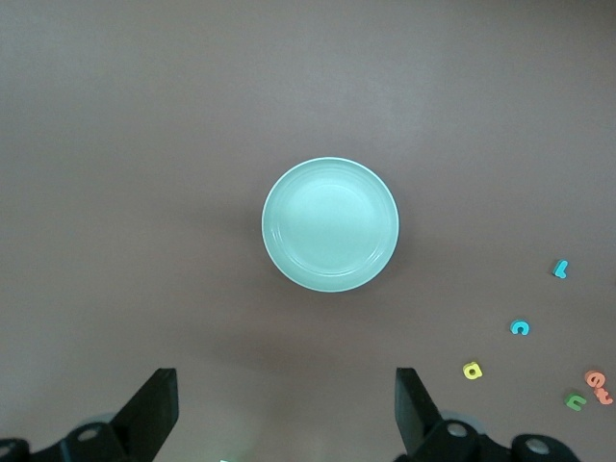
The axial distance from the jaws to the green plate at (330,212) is 0.392 metres.
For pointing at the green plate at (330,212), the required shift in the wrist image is up.
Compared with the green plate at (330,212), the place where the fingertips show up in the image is lower.
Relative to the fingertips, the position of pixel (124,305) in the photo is higher.
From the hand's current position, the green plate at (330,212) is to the right.
